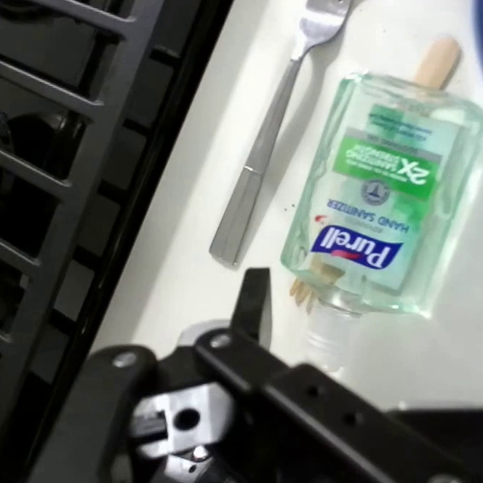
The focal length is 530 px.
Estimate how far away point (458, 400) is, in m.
0.268
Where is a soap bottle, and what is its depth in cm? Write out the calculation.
Position in the image: (401, 142)
Opposite edges: (307, 178), (450, 224)
Apparent span = √((450 - 307)² + (224 - 178)²) = 150 px
True span ≈ 7.2 cm
Distance from the camera = focal length × true span / apparent span = 530 × 7.2 / 150 = 25.4 cm
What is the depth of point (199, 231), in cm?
32.2
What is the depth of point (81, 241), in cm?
34.7
